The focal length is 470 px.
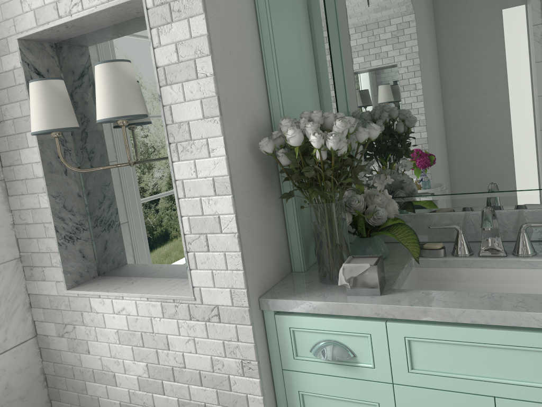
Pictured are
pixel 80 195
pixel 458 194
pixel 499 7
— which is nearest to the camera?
pixel 499 7

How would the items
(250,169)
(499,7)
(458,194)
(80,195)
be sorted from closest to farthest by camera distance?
(250,169) < (499,7) < (458,194) < (80,195)

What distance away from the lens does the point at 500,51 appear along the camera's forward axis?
73.1 inches

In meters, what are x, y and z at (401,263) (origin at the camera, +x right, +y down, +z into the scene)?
(0.52, 0.32, 1.87)

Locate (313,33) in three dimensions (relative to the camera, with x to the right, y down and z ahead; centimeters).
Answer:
(20, -70, 218)

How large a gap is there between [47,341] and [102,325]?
401 millimetres

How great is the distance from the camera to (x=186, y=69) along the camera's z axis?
159cm

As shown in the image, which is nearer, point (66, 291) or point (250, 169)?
point (250, 169)

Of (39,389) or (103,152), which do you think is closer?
(103,152)

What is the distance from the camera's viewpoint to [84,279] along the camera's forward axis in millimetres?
2155

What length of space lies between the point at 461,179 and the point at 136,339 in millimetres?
1516

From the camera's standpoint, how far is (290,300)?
1.64m

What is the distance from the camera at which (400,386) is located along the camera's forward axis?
1.51 m

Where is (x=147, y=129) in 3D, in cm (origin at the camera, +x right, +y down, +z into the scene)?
(-51, -22, 195)

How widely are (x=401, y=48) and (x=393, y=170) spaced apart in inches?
21.1

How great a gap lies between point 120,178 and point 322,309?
106 cm

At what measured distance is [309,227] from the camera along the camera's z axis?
2011mm

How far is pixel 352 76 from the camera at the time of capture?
2.14 metres

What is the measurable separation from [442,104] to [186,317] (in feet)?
4.46

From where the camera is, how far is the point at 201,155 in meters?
1.62

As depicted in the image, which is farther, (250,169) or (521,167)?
(521,167)

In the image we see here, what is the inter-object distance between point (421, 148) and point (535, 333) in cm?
95

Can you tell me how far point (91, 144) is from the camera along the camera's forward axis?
2108 mm
